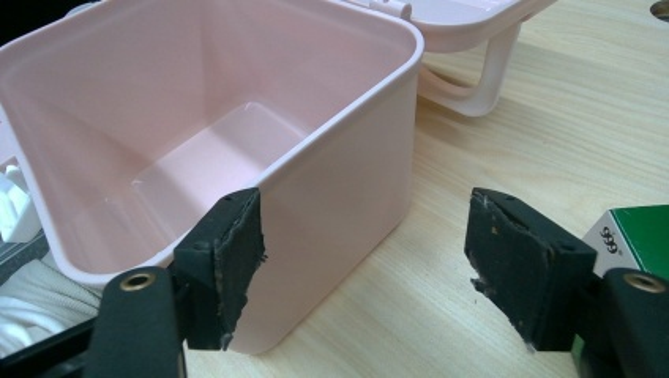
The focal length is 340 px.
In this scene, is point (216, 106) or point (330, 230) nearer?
point (330, 230)

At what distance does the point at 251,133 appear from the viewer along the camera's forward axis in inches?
12.37

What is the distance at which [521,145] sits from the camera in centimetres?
25.8

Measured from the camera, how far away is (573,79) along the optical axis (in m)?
0.291

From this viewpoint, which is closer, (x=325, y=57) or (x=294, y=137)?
(x=325, y=57)

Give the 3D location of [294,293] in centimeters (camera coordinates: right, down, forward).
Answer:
(-2.0, 5.4, 17.5)

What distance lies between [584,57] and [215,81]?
0.333 metres

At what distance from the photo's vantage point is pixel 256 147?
0.302 meters

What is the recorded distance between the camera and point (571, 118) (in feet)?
0.872

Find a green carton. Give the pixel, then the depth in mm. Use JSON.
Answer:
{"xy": [635, 237], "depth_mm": 128}

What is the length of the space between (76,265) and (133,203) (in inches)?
9.03

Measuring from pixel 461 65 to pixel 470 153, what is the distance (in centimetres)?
11.4

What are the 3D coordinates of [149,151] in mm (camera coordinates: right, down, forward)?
(-163, -32, 302)

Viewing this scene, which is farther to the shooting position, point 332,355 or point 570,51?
point 570,51

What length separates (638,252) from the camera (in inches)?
4.91

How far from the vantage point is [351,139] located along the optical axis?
0.119m

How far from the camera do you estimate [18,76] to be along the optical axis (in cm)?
20.9

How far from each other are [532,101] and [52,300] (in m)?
0.465
